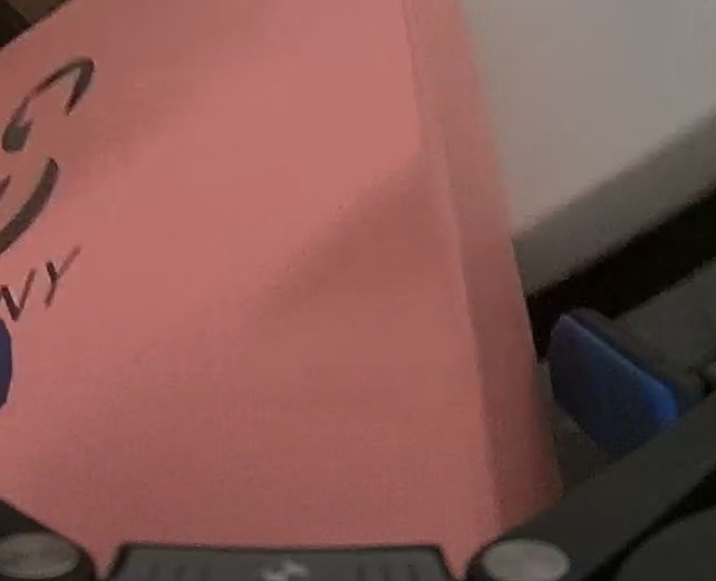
- Work out which of the point at (665, 456) and the point at (602, 27) is closer to the camera.
[A] the point at (602, 27)
[B] the point at (665, 456)
- B
- Depth to the point at (131, 568), please.
[A] 0.03 m
[B] 0.06 m
- B
- Camera distance of the point at (649, 34)?
[A] 0.08 m
[B] 0.12 m
[C] 0.30 m
[D] 0.19 m
- D
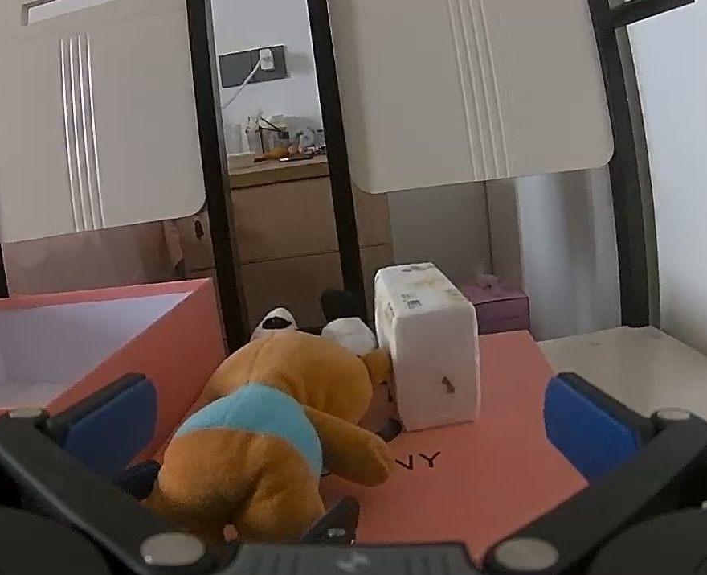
- Work out which of the point at (602, 205) and the point at (215, 166) is closer to the camera.
[A] the point at (602, 205)
[B] the point at (215, 166)
- B
- Depth to the point at (108, 208), please.
[A] 0.64 m
[B] 1.05 m
- A
- Camera distance of the point at (630, 439)?
[A] 0.17 m
[B] 0.55 m
[C] 0.30 m
[D] 0.09 m
- D
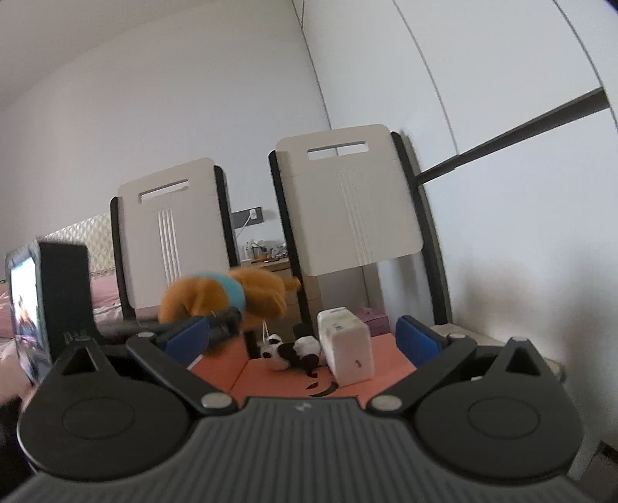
- Work out which of the point at (211, 104) and the point at (365, 389) is closer to the camera.
[A] the point at (365, 389)
[B] the point at (211, 104)
- A
- Depth to the point at (239, 386), please.
[A] 0.23 m
[B] 0.45 m
[C] 0.87 m
- B
- Camera distance of the point at (135, 199)?
[A] 0.42 m
[B] 0.67 m
[C] 1.07 m
[D] 1.72 m
- B
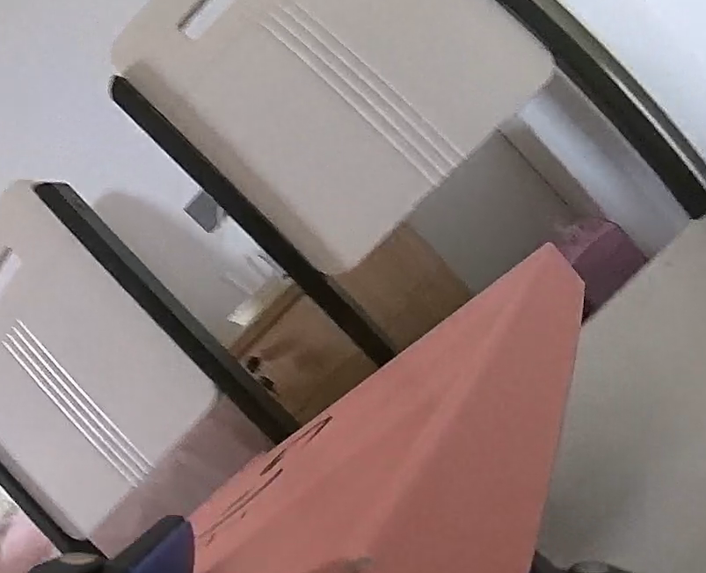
- Work out which of the point at (444, 77) and the point at (118, 28) is closer to the camera.
[A] the point at (118, 28)
[B] the point at (444, 77)
- B
- Depth to the point at (123, 84), please.
[A] 2.47 m
[B] 0.97 m
[C] 1.54 m
[D] 0.61 m
- D
- Camera distance of the point at (139, 273)?
[A] 0.45 m
[B] 0.65 m
- B
